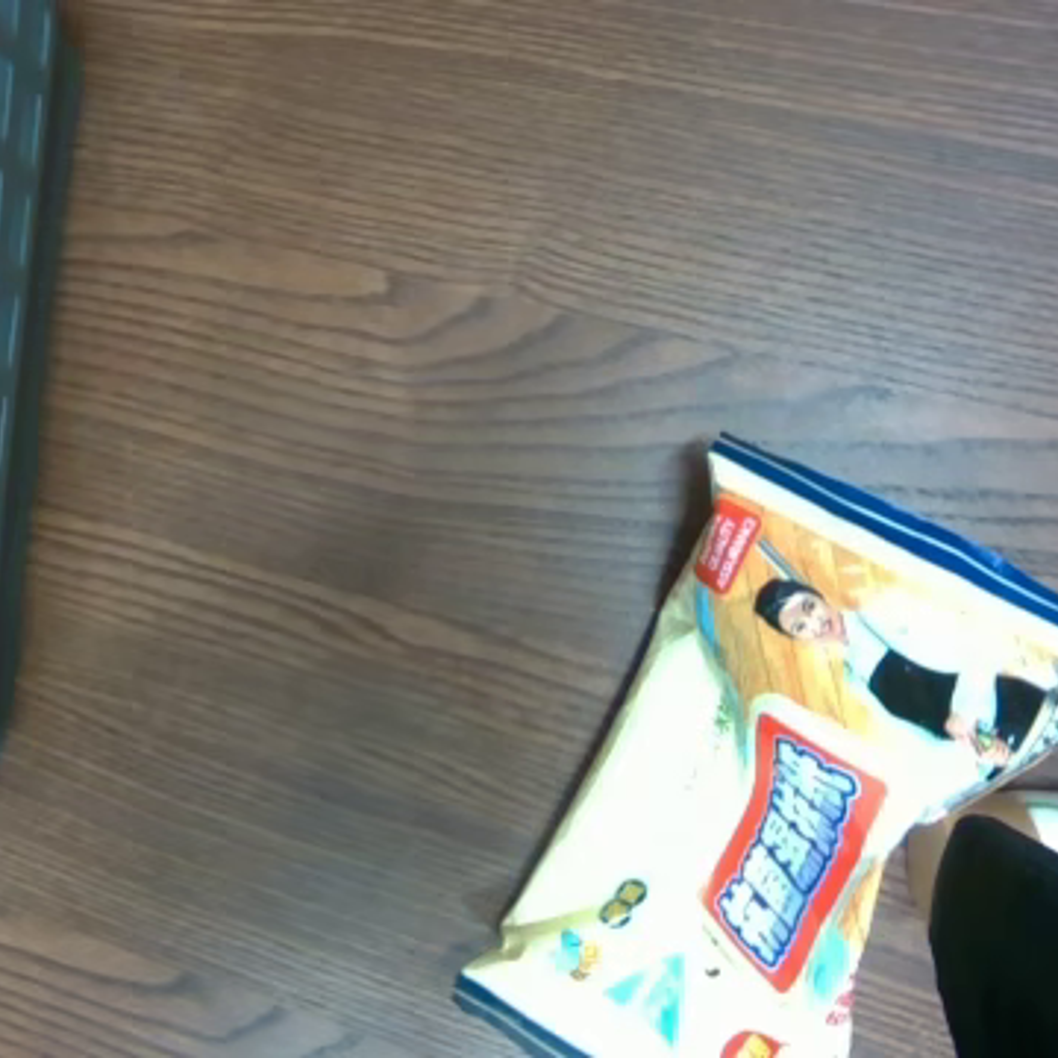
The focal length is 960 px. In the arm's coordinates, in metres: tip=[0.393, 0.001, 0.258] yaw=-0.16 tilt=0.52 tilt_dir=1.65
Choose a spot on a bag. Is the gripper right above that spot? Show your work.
Bag: at (868, 671)
Spot straight below the gripper: (508, 653)
Gap right in the picture ≈ 0.109 m
Gap up in the picture ≈ 0.001 m
Picture right, in the arm's axes = (cos(yaw), sin(yaw)) = (cos(-0.16), sin(-0.16)) = (0.987, -0.159)
Picture up, in the arm's axes = (-sin(yaw), cos(yaw)) = (0.159, 0.987)
Move = gap right × picture right + gap up × picture up = 0.109 × (0.987, -0.159) + 0.001 × (0.159, 0.987) = (0.108, -0.016) m
New position = tip + move = (0.393, 0.001) + (0.108, -0.016) = (0.501, -0.015) m
Length of the move = √(0.108² + (-0.016)²) = 0.109 m
Lined up (within 0.02 m)? 0.109 ≥ 0.02, so no
